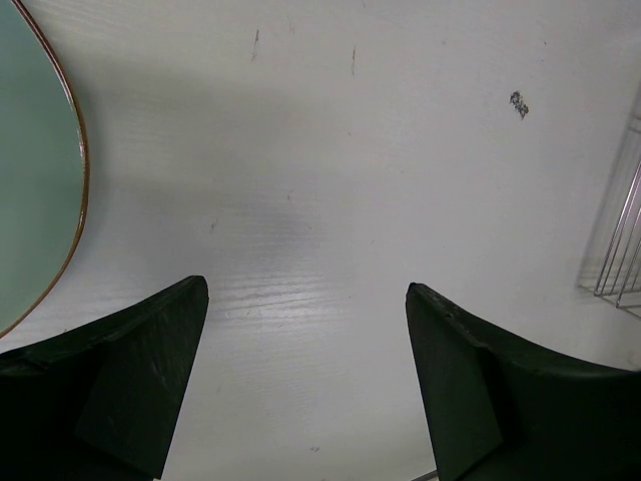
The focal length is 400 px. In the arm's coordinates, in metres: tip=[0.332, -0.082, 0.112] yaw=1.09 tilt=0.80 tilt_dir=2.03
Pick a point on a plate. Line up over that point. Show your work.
Plate: at (43, 139)
Spot straight below the gripper: (223, 233)
Error right in the image ≈ -0.080 m
Error up in the image ≈ 0.053 m
Image right, in the arm's axes = (cos(yaw), sin(yaw)) = (cos(1.09), sin(1.09)) = (0.462, 0.887)
Image up, in the arm's axes = (-sin(yaw), cos(yaw)) = (-0.887, 0.462)
Move = error right × image right + error up × image up = -0.080 × (0.462, 0.887) + 0.053 × (-0.887, 0.462) = (-0.084, -0.046) m
Goal = tip + move = (0.332, -0.082) + (-0.084, -0.046) = (0.248, -0.128) m
Distance to move = √((-0.084)² + (-0.046)²) = 0.096 m
Lined up already (within 0.02 m)? 0.096 ≥ 0.02, so no
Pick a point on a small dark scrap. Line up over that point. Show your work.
Small dark scrap: at (517, 100)
Spot straight below the gripper: (223, 233)
Error right in the image ≈ 0.256 m
Error up in the image ≈ 0.087 m
Image right, in the arm's axes = (cos(yaw), sin(yaw)) = (cos(1.09), sin(1.09)) = (0.462, 0.887)
Image up, in the arm's axes = (-sin(yaw), cos(yaw)) = (-0.887, 0.462)
Move = error right × image right + error up × image up = 0.256 × (0.462, 0.887) + 0.087 × (-0.887, 0.462) = (0.041, 0.267) m
Goal = tip + move = (0.332, -0.082) + (0.041, 0.267) = (0.373, 0.185) m
Distance to move = √(0.041² + 0.267²) = 0.270 m
Lined up already (within 0.02 m)? 0.270 ≥ 0.02, so no
